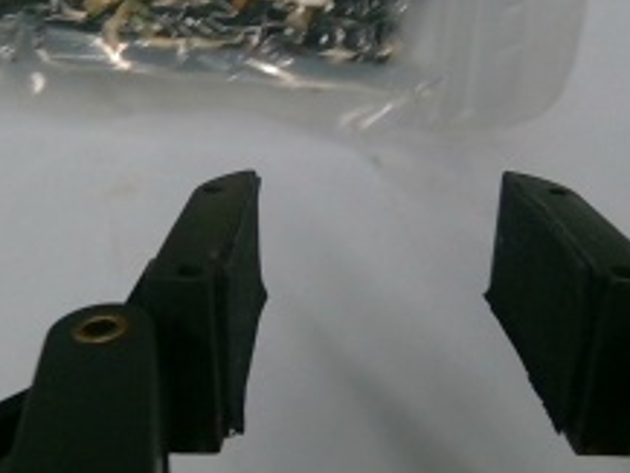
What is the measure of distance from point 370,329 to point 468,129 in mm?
66

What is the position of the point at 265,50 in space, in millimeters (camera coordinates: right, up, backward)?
(-14, 54, -181)

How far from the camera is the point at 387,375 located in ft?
0.49

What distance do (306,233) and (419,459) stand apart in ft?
0.21

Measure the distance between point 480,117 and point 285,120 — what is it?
57 millimetres

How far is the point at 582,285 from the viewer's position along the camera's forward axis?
7.5 centimetres

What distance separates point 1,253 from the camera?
177 millimetres

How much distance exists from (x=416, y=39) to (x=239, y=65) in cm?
5.8

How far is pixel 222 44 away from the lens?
182mm

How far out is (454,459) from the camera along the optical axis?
14.1cm

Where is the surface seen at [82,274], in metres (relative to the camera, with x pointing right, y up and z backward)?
(-0.062, -0.010, -0.172)

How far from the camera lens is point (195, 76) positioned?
0.660 ft

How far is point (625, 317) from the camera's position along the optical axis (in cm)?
7.3

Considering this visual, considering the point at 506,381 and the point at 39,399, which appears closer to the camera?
the point at 39,399

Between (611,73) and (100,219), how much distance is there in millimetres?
156

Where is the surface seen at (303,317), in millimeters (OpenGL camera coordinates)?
(-3, -20, -160)

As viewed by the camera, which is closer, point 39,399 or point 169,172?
point 39,399

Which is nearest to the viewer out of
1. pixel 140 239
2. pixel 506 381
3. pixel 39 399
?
pixel 39 399

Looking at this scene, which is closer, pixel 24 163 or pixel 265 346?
pixel 265 346

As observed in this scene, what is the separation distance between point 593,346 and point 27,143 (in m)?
0.18

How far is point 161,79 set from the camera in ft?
0.66

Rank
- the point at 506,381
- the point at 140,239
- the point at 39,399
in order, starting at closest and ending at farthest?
1. the point at 39,399
2. the point at 506,381
3. the point at 140,239

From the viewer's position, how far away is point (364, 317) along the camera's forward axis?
158 millimetres
